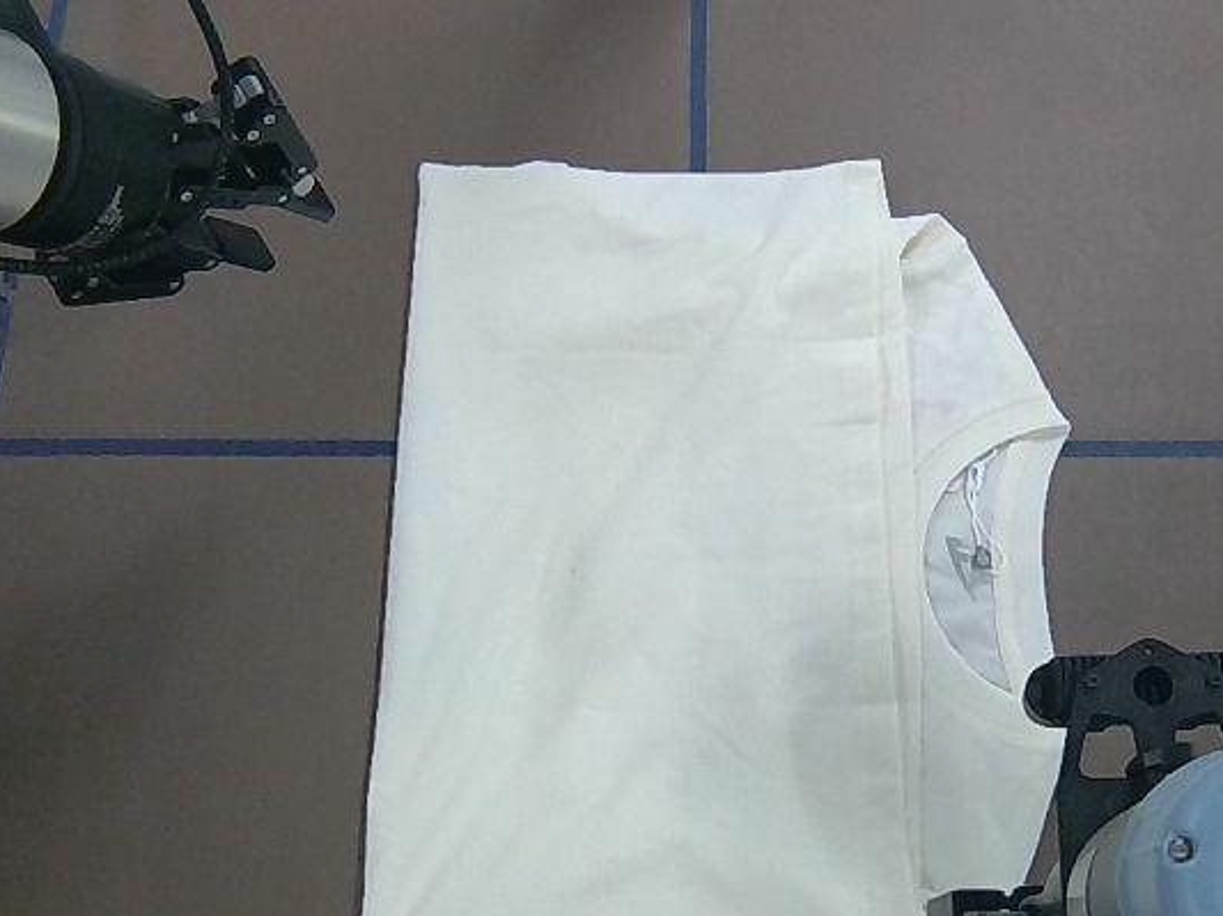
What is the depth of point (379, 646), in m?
0.853
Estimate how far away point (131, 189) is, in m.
0.615
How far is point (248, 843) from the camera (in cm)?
82.0
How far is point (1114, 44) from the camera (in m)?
1.002
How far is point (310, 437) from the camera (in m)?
0.899
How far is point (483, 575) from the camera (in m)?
0.852
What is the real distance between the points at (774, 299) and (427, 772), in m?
0.330
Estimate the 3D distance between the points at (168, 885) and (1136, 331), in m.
0.611
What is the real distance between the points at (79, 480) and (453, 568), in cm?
22.1
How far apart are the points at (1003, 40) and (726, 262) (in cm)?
25.0
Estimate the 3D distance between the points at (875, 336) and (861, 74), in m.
0.190
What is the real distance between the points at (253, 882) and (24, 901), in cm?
11.4
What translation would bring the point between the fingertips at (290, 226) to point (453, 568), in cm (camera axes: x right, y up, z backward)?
6.1, -15.8, -9.5
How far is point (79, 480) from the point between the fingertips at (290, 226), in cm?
22.5
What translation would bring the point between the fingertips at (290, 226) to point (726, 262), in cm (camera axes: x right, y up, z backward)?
20.6, 1.9, -15.5
